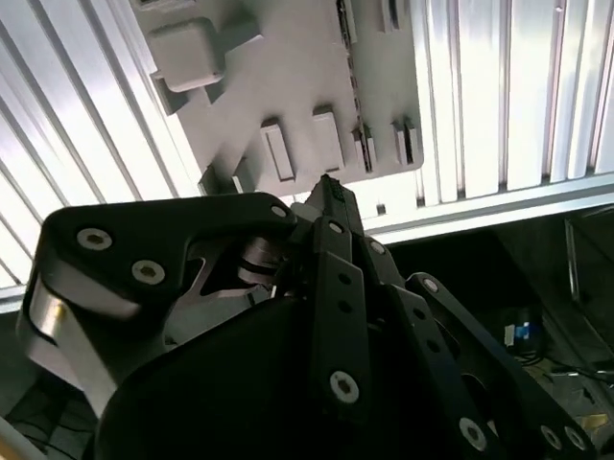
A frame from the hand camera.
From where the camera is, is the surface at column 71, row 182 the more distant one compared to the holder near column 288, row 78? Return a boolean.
true
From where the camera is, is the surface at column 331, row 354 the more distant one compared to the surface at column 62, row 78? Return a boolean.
false
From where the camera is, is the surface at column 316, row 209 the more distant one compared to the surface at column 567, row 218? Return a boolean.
false
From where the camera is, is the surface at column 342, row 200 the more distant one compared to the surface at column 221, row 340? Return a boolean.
true
